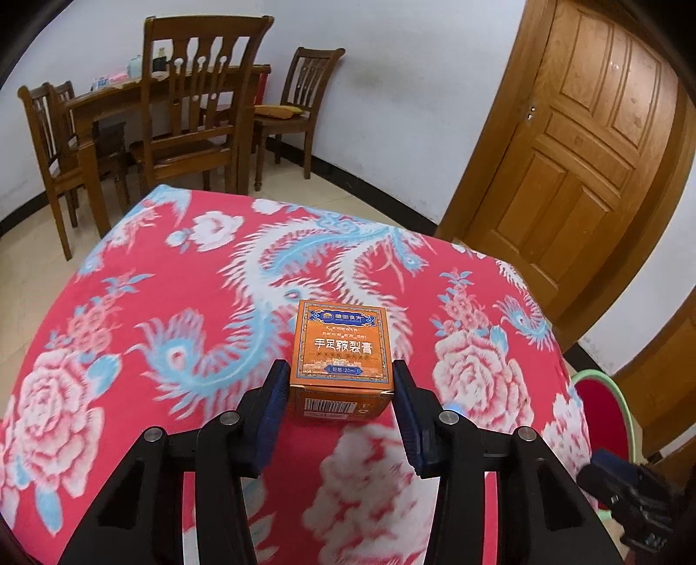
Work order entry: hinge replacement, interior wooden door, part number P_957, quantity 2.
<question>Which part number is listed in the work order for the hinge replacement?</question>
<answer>The part number listed is P_957.</answer>
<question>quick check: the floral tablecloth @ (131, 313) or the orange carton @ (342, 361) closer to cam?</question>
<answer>The orange carton, I think.</answer>
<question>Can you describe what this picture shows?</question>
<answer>A black two-jawed gripper holds a small orange box with Chinese writing above a red floral cloth, with wooden chairs, a table and a wooden door in the background.</answer>
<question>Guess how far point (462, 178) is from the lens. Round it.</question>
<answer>Approximately 111 centimetres.</answer>
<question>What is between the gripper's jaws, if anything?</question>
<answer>a small orange box</answer>
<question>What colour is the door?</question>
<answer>brown</answer>
